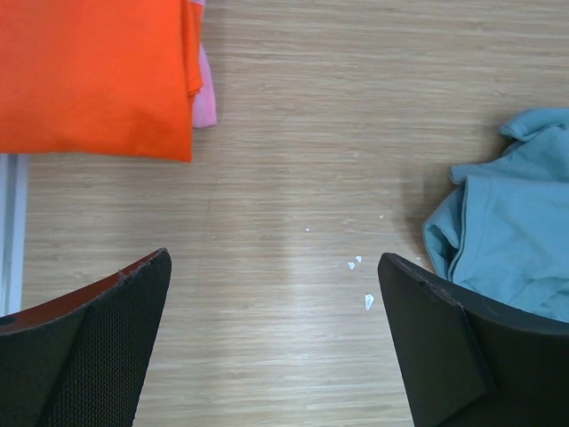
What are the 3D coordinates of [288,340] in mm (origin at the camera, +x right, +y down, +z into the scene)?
(3, 126, 353)

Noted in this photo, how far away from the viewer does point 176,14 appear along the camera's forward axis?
0.920 feet

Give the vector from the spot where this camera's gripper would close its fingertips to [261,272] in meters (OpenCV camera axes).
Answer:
(-0.021, 0.040, 0.208)

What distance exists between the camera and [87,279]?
13.40 inches

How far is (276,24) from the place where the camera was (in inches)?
15.07

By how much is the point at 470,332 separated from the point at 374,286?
0.965 ft

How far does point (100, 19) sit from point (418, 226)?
349 millimetres

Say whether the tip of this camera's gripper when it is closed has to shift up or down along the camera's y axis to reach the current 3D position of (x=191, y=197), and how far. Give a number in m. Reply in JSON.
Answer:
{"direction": "up", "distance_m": 0.036}

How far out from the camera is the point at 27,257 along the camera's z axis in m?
0.337

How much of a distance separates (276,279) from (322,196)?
0.100 metres

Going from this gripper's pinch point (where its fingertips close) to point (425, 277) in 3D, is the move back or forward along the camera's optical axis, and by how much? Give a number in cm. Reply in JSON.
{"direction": "back", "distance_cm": 3.8}

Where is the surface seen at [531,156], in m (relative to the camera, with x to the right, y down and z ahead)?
(0.251, -0.060, 0.352)

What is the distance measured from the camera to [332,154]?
0.375m

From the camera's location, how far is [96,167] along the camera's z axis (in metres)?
0.351

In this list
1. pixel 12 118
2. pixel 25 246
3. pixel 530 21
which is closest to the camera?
pixel 12 118

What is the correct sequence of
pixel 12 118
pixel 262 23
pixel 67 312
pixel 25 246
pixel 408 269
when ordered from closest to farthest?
pixel 67 312, pixel 408 269, pixel 12 118, pixel 25 246, pixel 262 23

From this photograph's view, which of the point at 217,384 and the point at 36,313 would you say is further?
the point at 217,384

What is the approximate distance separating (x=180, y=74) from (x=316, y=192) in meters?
0.172

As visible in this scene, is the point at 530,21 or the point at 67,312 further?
the point at 530,21

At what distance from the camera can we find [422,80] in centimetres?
39.3

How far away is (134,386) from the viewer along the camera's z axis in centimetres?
11.2

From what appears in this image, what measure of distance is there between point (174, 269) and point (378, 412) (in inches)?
9.97

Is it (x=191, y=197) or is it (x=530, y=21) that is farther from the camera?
(x=530, y=21)

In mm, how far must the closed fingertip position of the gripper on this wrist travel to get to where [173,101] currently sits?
208

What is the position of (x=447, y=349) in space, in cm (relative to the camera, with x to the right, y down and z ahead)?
(4.3, 3.5, 9.1)

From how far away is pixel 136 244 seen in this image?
348 millimetres

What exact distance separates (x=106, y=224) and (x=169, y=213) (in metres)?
0.063
